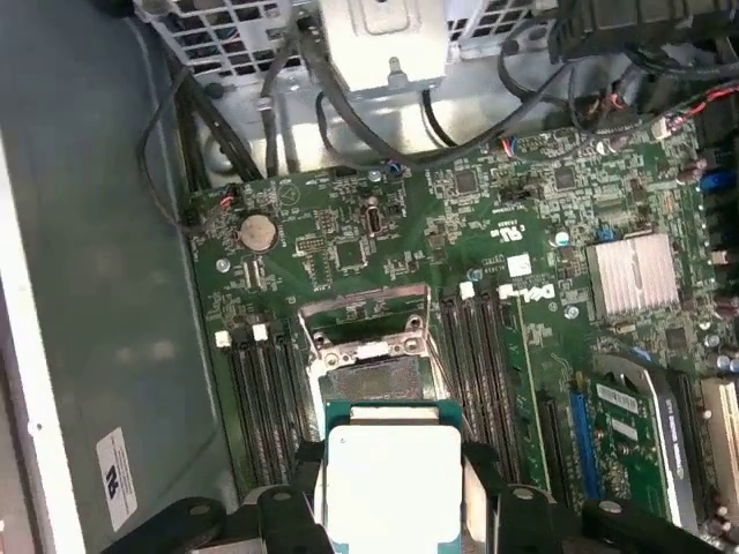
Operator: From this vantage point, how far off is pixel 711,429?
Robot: 27.3 centimetres
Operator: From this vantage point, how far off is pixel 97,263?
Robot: 16.7 centimetres
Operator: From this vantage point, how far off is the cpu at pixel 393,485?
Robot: 14.2 centimetres
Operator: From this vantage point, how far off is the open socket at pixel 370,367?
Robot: 26.6 centimetres
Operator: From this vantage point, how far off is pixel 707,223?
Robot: 27.6 centimetres
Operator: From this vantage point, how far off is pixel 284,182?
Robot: 26.6 centimetres
